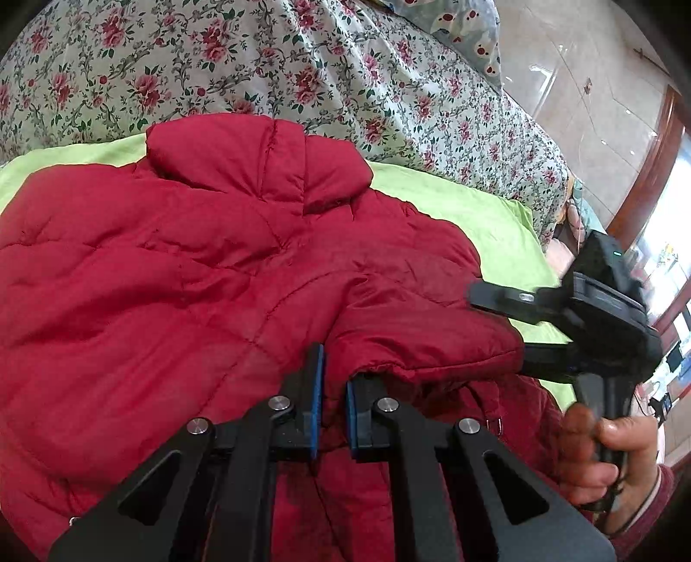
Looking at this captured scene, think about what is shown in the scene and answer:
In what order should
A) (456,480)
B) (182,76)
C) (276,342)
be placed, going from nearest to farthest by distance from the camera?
(456,480) → (276,342) → (182,76)

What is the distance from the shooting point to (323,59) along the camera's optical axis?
0.900 feet

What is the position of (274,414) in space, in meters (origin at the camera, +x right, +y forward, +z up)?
(-0.018, 0.072, -0.039)

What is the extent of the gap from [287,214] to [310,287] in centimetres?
11.1

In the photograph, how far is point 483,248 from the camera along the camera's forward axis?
0.406m

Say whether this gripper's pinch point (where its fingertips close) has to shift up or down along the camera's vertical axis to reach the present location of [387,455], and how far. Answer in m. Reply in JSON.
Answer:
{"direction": "down", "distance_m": 0.017}

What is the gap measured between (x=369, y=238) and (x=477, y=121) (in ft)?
1.857

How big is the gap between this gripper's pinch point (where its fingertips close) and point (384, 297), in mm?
40

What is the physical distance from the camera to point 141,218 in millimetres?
144

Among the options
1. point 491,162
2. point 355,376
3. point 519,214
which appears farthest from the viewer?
point 519,214

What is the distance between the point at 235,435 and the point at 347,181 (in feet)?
0.865

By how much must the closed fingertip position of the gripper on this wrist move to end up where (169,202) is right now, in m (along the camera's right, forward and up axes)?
(-0.122, 0.035, 0.095)

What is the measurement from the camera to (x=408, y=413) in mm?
74

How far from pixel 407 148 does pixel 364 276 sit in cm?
39.4

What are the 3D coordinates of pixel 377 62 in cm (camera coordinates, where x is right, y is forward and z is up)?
(7.0, 31.3, 35.2)

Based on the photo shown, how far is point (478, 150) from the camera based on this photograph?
1.726ft

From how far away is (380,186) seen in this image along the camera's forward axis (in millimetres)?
405

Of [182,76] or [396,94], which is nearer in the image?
[182,76]

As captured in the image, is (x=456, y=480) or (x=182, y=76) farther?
(x=182, y=76)

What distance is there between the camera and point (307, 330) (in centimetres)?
12.4

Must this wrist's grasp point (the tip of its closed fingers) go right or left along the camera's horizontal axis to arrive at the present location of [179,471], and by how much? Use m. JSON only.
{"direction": "left", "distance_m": 0.039}

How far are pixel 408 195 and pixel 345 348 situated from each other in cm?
37.3

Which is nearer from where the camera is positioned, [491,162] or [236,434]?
[236,434]

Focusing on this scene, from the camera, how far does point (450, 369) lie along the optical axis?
0.109 meters

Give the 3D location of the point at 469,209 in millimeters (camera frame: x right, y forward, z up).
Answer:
(279, 484, 152)

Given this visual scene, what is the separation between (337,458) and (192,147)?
26.3cm

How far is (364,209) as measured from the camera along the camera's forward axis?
27.8 centimetres
